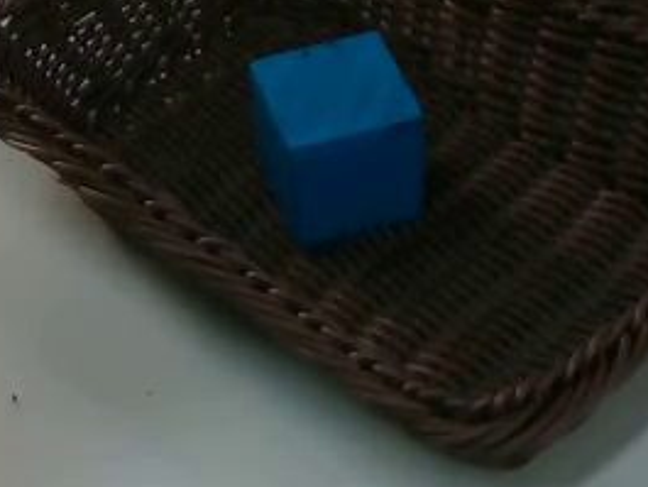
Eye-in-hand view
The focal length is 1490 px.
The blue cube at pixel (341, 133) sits 51.4 centimeters from the camera.
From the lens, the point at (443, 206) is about 55.8 centimeters away.
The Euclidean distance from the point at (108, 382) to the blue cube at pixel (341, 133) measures 11.8 centimeters.
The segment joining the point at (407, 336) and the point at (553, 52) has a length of 12.9 centimeters.
